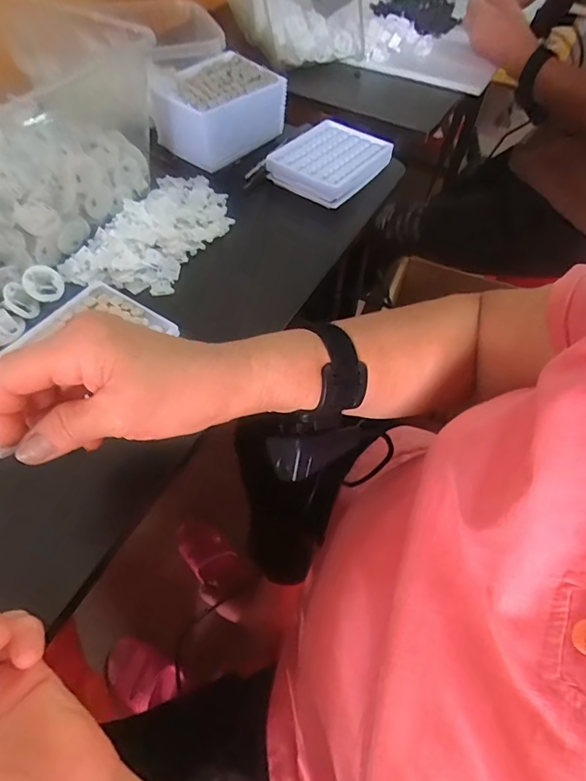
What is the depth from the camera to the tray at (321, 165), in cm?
54.4
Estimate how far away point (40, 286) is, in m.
0.412
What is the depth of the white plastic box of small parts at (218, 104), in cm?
54.4
